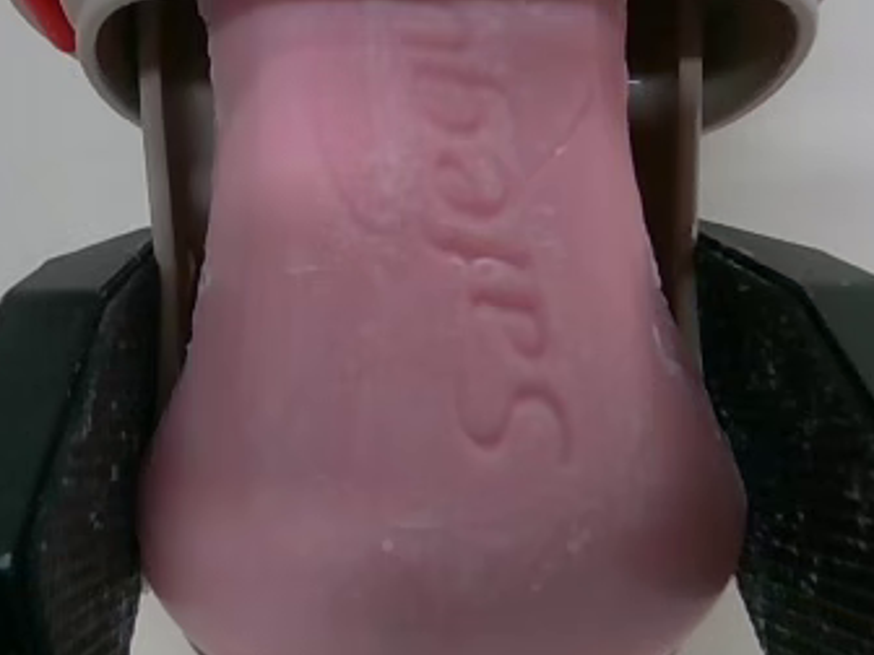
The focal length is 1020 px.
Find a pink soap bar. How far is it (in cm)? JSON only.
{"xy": [440, 482], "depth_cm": 7.1}
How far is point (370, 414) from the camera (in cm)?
7.3
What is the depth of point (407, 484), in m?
0.071
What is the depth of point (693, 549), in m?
0.073
